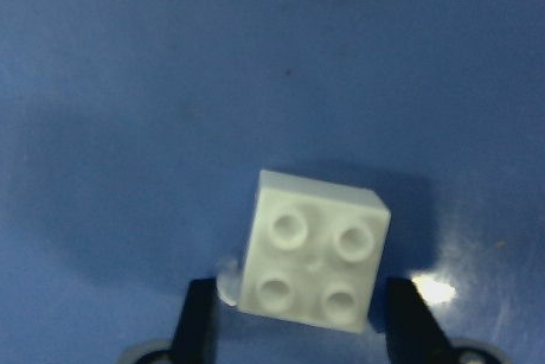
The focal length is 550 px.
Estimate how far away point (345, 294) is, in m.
0.139
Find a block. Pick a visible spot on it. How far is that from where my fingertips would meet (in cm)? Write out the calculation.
Where the fingertips would meet: pixel (306, 304), depth ≈ 16.0 cm
Block: pixel (316, 235), depth ≈ 13.5 cm
Forward = object depth - fingertip depth = 13.5 - 16.0 = -2.5 cm
Right of the fingertips ≈ 0.1 cm
Down from the fingertips ≈ -2.6 cm
Total distance = √(forward² + right² + down²) = √((-2.5)² + 0.1² + (-2.6)²) = 3.6 cm
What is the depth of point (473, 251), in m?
0.157
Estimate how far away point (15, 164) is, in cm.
15.4
